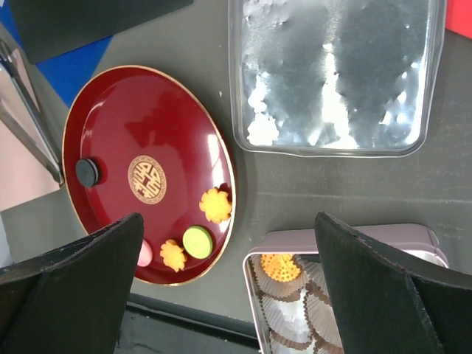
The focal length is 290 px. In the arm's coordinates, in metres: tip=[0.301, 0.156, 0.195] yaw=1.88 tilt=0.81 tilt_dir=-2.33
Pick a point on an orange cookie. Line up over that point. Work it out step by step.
Orange cookie: pixel (172, 254)
Spot straight below the gripper: (308, 170)
Offset right in the picture ≈ -0.177 m
Offset up in the picture ≈ -0.130 m
Picture right, in the arm's axes = (cos(yaw), sin(yaw)) = (cos(1.88), sin(1.88)) = (-0.304, 0.953)
Picture up, in the arm's axes = (-sin(yaw), cos(yaw)) = (-0.953, -0.304)
Move = offset right × picture right + offset up × picture up = -0.177 × (-0.304, 0.953) + (-0.130) × (-0.953, -0.304) = (0.178, -0.129) m
New position = tip + move = (0.301, 0.156) + (0.178, -0.129) = (0.479, 0.027) m
Length of the move = √(0.178² + (-0.129)²) = 0.220 m
Lined up already (within 0.02 m)? 0.220 ≥ 0.02, so no
